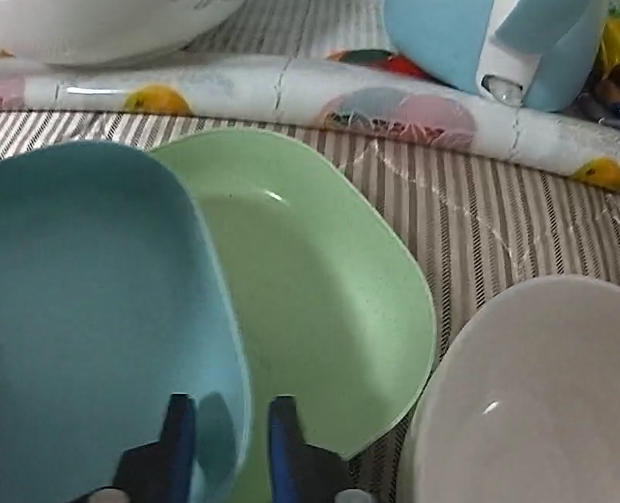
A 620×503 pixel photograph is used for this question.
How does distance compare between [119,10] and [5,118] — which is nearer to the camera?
[119,10]

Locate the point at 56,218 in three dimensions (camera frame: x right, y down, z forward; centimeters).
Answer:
(-8.8, -1.3, 15.0)

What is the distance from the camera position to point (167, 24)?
0.724 feet

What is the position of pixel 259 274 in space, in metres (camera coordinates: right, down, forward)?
(-0.020, 0.009, 0.193)

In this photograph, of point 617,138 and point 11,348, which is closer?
point 11,348

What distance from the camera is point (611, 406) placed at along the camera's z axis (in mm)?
156

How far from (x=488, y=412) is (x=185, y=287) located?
0.123 meters

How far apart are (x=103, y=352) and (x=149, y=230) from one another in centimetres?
4.2

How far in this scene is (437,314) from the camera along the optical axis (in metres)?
0.192

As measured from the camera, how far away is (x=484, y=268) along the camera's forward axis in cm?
20.7

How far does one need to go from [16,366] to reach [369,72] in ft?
0.722

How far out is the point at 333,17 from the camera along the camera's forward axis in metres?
0.321

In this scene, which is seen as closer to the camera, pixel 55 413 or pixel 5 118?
pixel 55 413

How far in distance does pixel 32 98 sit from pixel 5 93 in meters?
0.020

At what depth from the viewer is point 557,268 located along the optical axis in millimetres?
211

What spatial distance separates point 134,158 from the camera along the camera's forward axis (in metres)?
0.145

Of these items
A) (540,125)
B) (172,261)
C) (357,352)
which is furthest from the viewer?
(540,125)

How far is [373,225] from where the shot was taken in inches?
6.96

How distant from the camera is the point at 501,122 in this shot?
0.225m

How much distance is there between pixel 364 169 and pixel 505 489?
0.156 m

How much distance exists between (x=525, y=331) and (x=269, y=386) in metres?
0.091

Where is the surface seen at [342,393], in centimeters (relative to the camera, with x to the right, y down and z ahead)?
(1.3, 5.1, 16.8)

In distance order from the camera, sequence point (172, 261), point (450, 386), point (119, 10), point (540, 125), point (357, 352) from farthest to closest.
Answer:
point (540, 125) → point (119, 10) → point (357, 352) → point (172, 261) → point (450, 386)
